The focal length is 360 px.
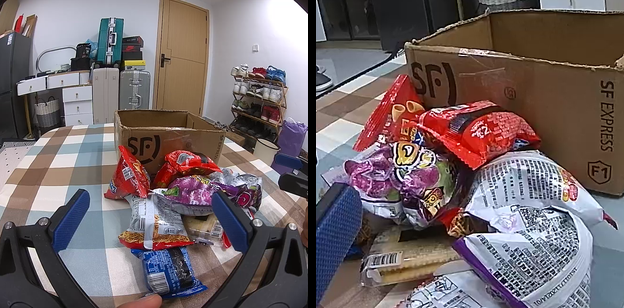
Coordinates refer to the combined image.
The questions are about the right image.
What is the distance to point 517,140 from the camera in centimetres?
22.9

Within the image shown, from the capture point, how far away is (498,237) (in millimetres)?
144

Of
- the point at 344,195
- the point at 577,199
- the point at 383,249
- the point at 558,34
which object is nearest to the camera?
the point at 344,195

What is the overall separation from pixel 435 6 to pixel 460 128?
2081mm

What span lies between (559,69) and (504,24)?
19.8 centimetres

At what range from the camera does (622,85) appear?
19.3cm

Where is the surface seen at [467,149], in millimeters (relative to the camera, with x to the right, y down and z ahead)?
(-1, -2, 202)

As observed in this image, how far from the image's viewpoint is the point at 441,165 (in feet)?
0.678

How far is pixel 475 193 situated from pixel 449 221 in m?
0.021

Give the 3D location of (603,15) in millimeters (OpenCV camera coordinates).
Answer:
(131, -133, 314)

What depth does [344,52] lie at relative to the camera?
9.059 ft

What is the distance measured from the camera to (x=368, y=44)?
273.6 cm

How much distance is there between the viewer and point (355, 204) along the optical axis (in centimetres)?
10.9

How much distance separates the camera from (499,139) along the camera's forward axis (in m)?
0.217

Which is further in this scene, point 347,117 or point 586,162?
point 347,117

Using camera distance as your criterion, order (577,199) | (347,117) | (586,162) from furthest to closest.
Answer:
(347,117) → (586,162) → (577,199)

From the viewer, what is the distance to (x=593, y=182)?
0.806ft

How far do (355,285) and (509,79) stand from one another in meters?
0.173

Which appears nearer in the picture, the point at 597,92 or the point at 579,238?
the point at 579,238

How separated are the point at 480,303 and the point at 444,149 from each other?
0.301ft

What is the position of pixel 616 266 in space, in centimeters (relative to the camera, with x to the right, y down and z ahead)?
(8.4, 7.0, 19.4)

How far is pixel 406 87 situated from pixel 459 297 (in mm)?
188

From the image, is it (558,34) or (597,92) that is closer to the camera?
(597,92)
